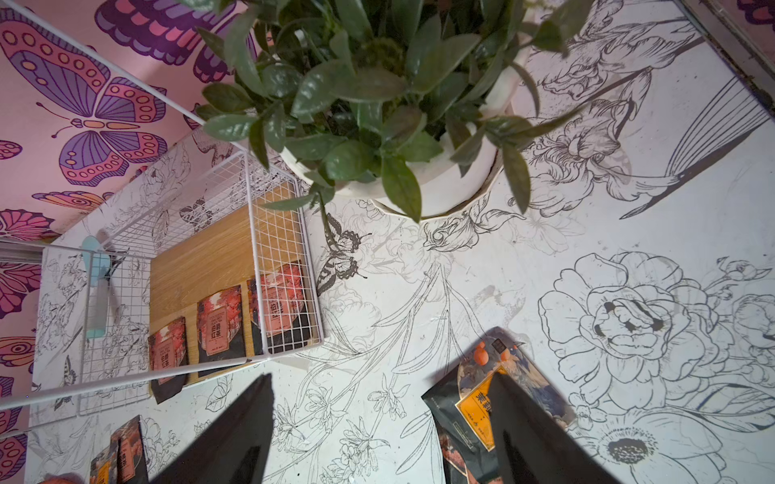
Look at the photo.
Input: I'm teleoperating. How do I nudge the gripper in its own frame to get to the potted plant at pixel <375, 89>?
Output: Left 0.003 metres, then up 0.088 metres, then forward 0.045 metres.
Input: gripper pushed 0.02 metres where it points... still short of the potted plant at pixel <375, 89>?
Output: Yes.
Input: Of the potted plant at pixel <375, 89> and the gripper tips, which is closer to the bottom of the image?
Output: The gripper tips.
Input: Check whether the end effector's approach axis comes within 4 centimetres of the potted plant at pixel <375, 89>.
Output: No.
